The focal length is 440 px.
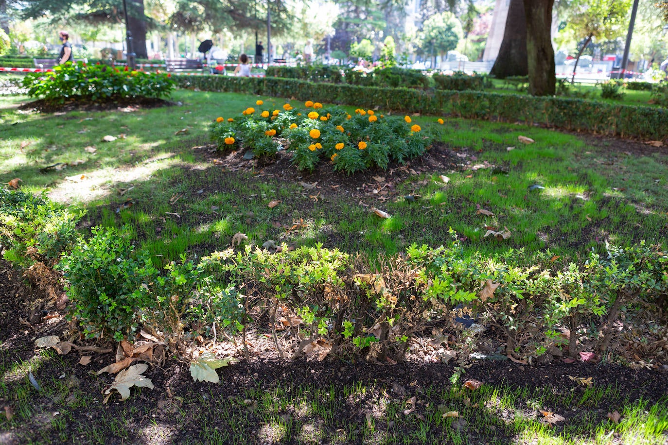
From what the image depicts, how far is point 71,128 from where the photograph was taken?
8242 millimetres

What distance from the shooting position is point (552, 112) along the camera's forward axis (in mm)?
9023

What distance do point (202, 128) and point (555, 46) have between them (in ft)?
177

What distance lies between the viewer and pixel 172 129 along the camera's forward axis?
27.7 feet

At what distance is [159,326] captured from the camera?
2334 mm

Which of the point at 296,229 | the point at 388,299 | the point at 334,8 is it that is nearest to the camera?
the point at 388,299

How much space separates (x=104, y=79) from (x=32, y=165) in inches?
212

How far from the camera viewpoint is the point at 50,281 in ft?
9.04

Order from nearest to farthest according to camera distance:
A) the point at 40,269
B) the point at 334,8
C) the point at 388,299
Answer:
the point at 388,299
the point at 40,269
the point at 334,8

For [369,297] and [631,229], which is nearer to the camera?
[369,297]

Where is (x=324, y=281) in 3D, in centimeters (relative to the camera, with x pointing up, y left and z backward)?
(-31, 5, -230)

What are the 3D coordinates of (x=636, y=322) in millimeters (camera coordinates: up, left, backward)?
(-535, -1622, -2365)

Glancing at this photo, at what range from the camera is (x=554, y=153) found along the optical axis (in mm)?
7051

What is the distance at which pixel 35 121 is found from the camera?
8750 millimetres

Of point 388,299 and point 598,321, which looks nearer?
point 388,299

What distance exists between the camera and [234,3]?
3325cm

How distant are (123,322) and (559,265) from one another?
8.80 feet

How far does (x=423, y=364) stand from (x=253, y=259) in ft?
3.61

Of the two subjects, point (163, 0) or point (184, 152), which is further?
point (163, 0)

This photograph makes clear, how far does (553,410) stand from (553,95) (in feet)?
34.5

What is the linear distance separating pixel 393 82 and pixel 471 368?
1280 cm

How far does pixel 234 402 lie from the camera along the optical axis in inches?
84.1

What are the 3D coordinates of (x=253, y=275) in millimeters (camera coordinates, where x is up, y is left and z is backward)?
(-286, 434, -2369)
